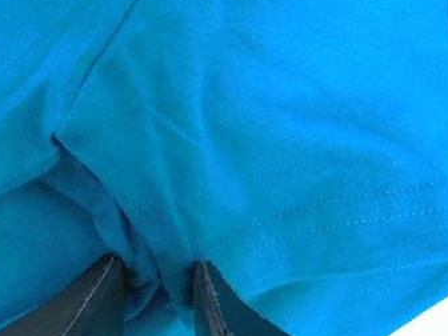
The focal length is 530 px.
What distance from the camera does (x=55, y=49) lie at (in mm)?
123

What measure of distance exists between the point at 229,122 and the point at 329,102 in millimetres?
36

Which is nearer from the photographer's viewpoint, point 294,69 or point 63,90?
point 63,90

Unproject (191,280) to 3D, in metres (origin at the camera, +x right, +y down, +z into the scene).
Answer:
(-0.009, 0.033, 0.149)

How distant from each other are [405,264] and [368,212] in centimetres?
2.7

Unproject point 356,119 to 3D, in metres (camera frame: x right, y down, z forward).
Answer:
(0.042, -0.015, 0.174)

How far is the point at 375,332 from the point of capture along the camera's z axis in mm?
203

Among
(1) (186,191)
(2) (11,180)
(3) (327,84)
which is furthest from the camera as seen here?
(3) (327,84)

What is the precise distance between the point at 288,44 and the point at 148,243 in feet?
0.232

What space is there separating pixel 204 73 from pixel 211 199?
0.115ft

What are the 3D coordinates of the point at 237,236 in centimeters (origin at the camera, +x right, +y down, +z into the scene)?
(0.4, 2.1, 16.1)

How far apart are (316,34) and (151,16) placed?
0.054m

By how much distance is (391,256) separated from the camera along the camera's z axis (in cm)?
18.7

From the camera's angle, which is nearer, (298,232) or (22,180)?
(22,180)

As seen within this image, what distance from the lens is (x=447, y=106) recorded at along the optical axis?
0.629ft

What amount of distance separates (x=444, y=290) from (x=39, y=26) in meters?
0.176

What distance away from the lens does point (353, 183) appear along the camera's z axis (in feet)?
0.582

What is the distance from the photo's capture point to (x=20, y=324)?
0.089 m

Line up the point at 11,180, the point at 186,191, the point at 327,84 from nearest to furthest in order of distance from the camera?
the point at 11,180
the point at 186,191
the point at 327,84

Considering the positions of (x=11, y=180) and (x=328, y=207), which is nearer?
(x=11, y=180)

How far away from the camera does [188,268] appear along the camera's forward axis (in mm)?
148

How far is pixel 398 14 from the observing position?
0.572ft

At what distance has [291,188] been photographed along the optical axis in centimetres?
16.8
